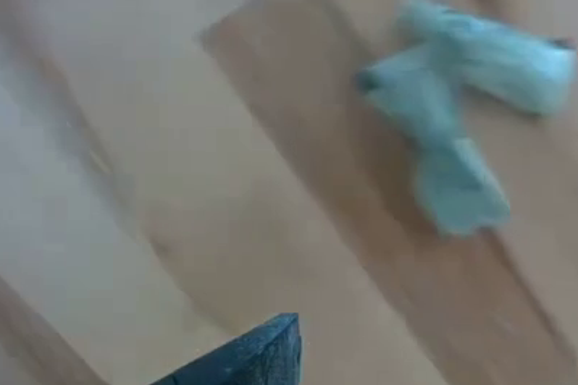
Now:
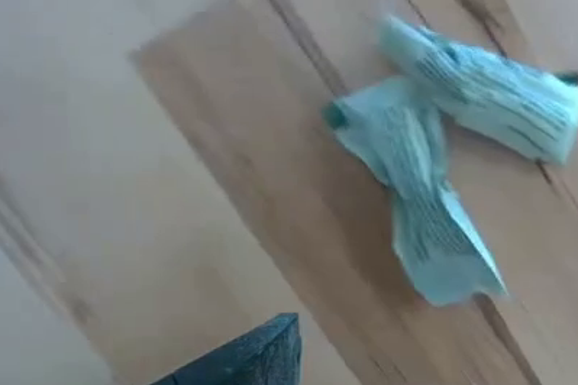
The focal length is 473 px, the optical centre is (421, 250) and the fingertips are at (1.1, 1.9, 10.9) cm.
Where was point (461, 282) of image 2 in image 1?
[471, 215]
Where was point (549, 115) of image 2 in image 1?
[543, 73]
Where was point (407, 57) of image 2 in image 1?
[426, 28]
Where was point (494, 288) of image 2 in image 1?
[500, 219]
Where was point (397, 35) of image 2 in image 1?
[417, 11]
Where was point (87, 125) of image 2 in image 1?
[162, 94]
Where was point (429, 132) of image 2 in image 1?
[443, 91]
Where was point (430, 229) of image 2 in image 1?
[445, 171]
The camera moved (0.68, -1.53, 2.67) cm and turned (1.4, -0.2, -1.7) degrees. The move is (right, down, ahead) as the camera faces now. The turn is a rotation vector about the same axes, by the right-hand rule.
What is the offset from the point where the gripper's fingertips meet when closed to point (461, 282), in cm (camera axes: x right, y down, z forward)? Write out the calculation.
Same point in image 1: (471, 215)
Lens distortion: small
Corrected for the turn = (471, 215) rotated by (-1.4, 0.2, 1.7) degrees = (473, 228)
Disparity in y = 228 − 282 = -54 px
Pixels from centre = 228 − 250 = -22 px
Depth = (focal length × move down − pixels from centre × move ahead) / disparity = (473 × (-1.53) − (-22) × 2.67) / (-54) = (-723.69 − (-58.74)) / (-54) = -664.95 / (-54) = 12.3 cm
Right of the camera = (x − centre x) × depth / focal length = (461 − 421) × 12.3 / 473 = 1.0 cm
Down from the camera = (y − centre y) × depth / focal length = (282 − 250) × 12.3 / 473 = 0.8 cm
From the fingertips = (right, down, depth) − fingertips = (1.0, 0.8, 12.3) − (1.1, 1.9, 10.9) = (-0.1, -1.1, 1.4) cm
Would the fingertips close on that exact spot? no
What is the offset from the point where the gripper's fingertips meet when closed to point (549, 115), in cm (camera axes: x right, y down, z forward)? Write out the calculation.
Same point in image 1: (543, 73)
Lens distortion: small
Corrected for the turn = (543, 73) rotated by (-1.4, 0.2, 1.7) degrees = (549, 90)
Disparity in y = 90 − 115 = -25 px
Pixels from centre = 90 − 250 = -160 px
Depth = (focal length × move down − pixels from centre × move ahead) / disparity = (473 × (-1.53) − (-160) × 2.67) / (-25) = (-723.69 − (-427.2)) / (-25) = -296.49 / (-25) = 11.9 cm
Right of the camera = (x − centre x) × depth / focal length = (549 − 421) × 11.9 / 473 = 3.2 cm
Down from the camera = (y − centre y) × depth / focal length = (115 − 250) × 11.9 / 473 = -3.4 cm
From the fingertips = (right, down, depth) − fingertips = (3.2, -3.4, 11.9) − (1.1, 1.9, 10.9) = (2.1, -5.3, 1.0) cm
Would the fingertips close on that exact spot? no
